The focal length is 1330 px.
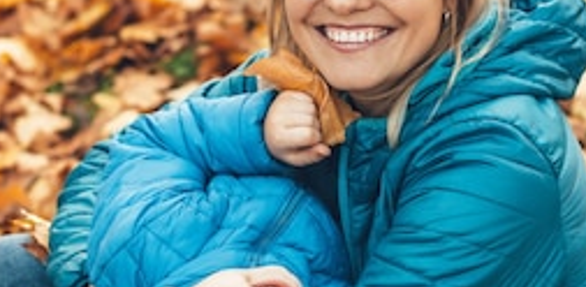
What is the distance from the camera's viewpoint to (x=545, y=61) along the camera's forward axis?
2127 mm

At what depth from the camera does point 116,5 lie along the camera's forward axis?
14.4 ft

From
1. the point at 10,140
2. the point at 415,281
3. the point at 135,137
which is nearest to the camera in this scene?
the point at 415,281

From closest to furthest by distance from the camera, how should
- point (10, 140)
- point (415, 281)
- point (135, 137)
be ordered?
1. point (415, 281)
2. point (135, 137)
3. point (10, 140)

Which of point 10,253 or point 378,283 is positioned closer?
point 378,283

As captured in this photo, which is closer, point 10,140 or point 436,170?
point 436,170

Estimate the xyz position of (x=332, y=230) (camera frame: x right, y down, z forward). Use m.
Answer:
(0.07, 0.15, 2.26)

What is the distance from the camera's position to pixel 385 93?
2.30 metres

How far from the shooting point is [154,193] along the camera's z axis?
2.25 metres

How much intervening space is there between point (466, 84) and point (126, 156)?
2.15ft

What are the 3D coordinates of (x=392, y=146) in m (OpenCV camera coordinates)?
(0.16, 0.01, 2.14)

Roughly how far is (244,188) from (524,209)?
50 cm

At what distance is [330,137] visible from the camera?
220 cm

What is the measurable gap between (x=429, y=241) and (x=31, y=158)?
206 cm

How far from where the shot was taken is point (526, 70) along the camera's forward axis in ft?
6.88

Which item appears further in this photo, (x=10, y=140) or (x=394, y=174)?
(x=10, y=140)

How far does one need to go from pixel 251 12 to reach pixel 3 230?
118 centimetres

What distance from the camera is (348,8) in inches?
87.2

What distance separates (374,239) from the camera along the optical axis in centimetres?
218

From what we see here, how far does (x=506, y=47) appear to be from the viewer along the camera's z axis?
2.12 m

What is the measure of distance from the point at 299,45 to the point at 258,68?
11cm

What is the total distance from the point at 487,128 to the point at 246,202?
1.45 feet

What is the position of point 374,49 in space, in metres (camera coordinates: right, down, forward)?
(0.14, -0.16, 2.25)
